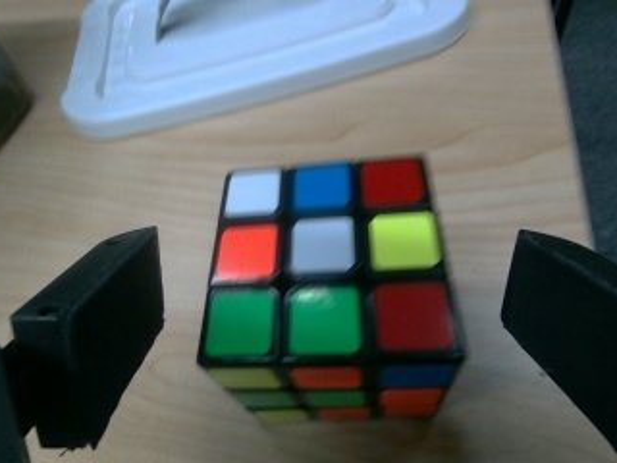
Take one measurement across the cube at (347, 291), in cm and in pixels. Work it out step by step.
True size ≈ 5.3 cm
Edge pixels: (206, 302), (449, 284)
Size in the image = √((449 - 206)² + (302 - 284)²) = 244 px
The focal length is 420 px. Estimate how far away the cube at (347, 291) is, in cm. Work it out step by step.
Depth = focal length · true size / size in the image = 420 · 5.3 / 244 = 9.1 cm
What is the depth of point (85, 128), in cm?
23.1
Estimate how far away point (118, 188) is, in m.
0.207
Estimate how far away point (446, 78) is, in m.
0.210
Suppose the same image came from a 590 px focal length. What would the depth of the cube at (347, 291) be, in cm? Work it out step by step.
Depth = focal length · true size / size in the image = 590 · 5.3 / 244 = 12.8 cm
